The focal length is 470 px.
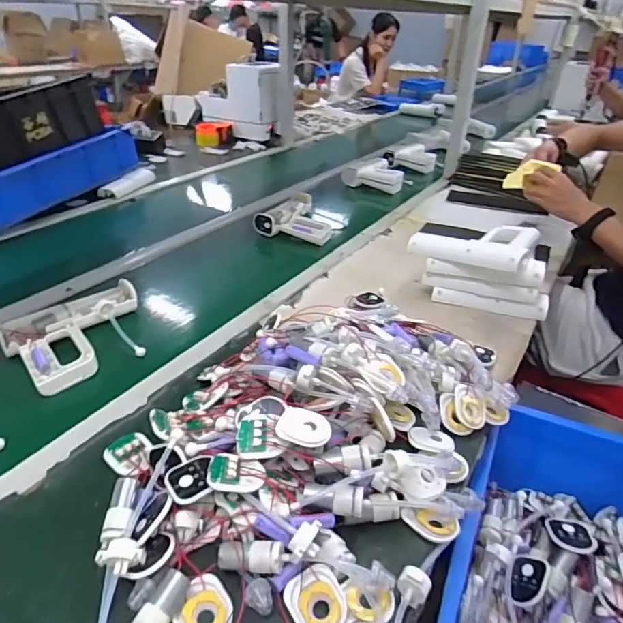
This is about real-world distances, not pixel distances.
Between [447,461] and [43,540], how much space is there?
42.3 cm

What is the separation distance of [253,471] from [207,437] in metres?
0.077

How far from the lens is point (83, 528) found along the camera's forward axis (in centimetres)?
48.1

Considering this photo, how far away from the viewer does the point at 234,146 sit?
1.883m

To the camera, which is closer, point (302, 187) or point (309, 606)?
point (309, 606)

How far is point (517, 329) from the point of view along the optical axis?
807 mm

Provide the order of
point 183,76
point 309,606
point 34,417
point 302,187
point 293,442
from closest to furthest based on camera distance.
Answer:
point 309,606 → point 293,442 → point 34,417 → point 302,187 → point 183,76

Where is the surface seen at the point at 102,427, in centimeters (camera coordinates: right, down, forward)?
(-26.2, 14.6, 59.2)

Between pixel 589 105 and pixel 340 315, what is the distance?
6.201 feet

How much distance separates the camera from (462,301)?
2.909 ft

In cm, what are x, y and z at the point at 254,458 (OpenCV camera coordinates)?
(-6.1, 15.8, 50.7)

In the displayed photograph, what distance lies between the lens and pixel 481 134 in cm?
213.1

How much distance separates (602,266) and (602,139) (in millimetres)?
336

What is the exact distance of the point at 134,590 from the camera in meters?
0.424

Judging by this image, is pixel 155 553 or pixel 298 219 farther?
pixel 298 219

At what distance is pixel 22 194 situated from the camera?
1126mm

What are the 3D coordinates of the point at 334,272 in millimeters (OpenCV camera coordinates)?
(49, -82, 1006)

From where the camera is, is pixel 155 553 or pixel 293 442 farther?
pixel 293 442

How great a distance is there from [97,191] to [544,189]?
1146mm

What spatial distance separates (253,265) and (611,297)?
0.857 meters

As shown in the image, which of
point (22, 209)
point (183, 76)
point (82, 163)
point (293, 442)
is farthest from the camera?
point (183, 76)

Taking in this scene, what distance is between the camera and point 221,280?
48.87 inches

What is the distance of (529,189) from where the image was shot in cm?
103.6
